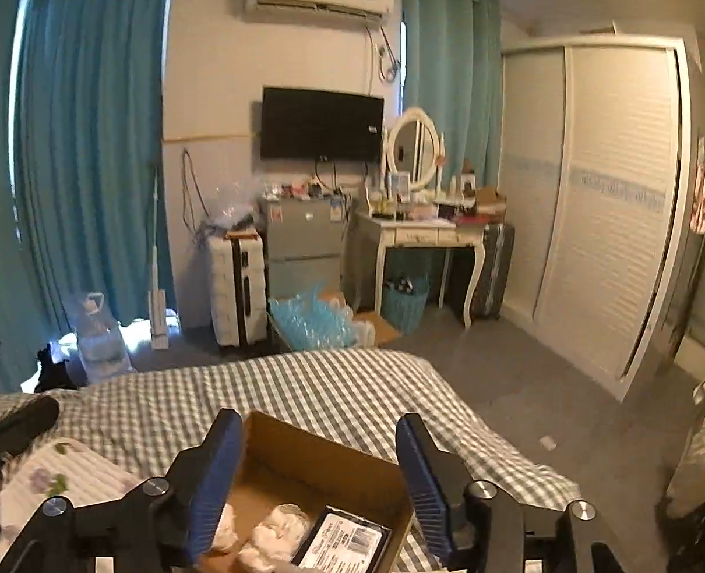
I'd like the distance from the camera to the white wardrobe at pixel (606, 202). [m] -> 1.7 m
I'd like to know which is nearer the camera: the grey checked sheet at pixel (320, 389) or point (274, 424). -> point (274, 424)
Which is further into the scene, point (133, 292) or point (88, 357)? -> point (133, 292)
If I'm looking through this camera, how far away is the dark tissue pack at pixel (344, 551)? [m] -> 0.3 m
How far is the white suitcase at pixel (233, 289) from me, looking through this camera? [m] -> 1.7 m
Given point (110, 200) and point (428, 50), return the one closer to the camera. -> point (110, 200)
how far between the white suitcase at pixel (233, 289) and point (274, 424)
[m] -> 1.4 m
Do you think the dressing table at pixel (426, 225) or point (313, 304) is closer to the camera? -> point (313, 304)
